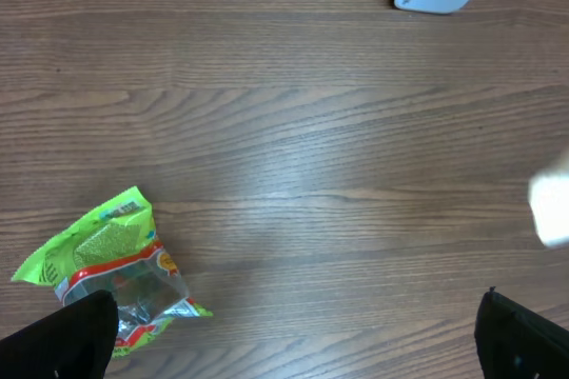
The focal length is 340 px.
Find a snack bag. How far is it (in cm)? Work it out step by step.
Pixel: (106, 256)
Endpoints: (71, 224), (139, 347)
Apparent size = sqrt((139 - 71)^2 + (347 - 224)^2) = 141 px
Actual size: about 12.8 cm
Distance from the camera = focal length * actual size / apparent size = 340 * 12.8 / 141 = 30.9 cm
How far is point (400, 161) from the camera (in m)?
0.409
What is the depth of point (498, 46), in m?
0.436
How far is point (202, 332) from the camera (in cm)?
36.7
